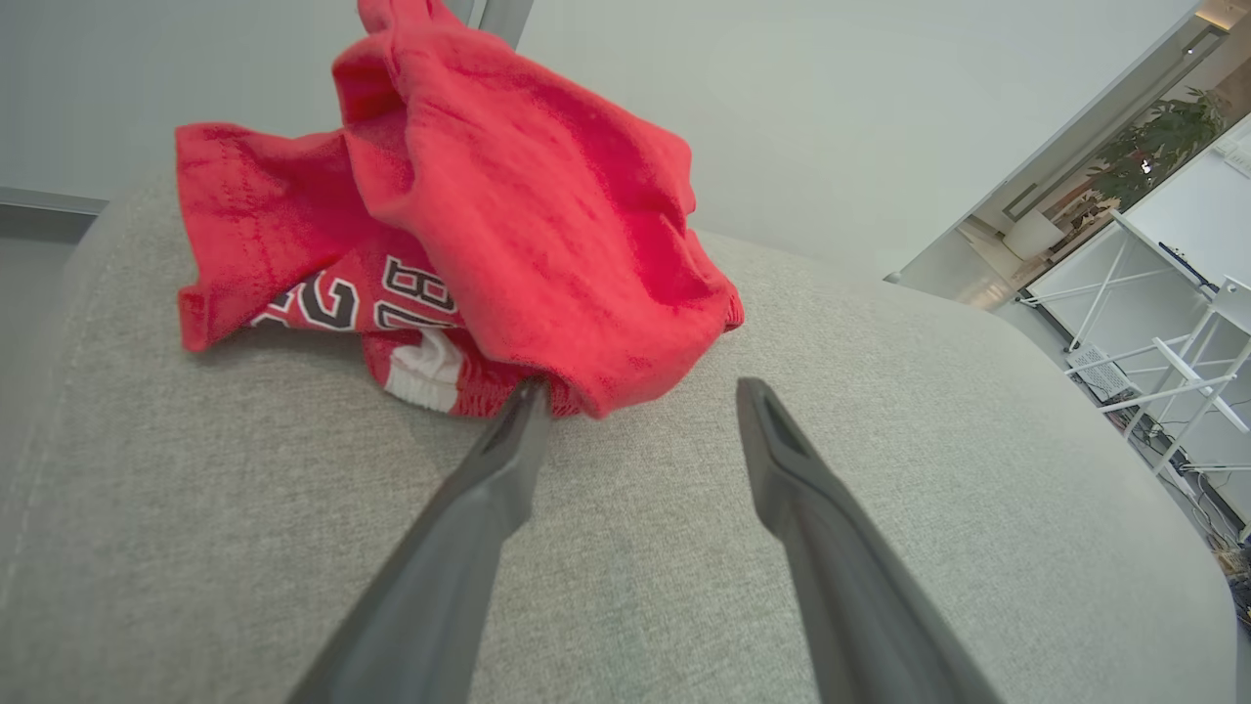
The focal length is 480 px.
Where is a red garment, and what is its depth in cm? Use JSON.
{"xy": [457, 228], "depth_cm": 10.1}
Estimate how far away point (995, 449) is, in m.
0.34
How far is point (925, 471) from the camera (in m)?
0.27
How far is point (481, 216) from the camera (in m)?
0.11
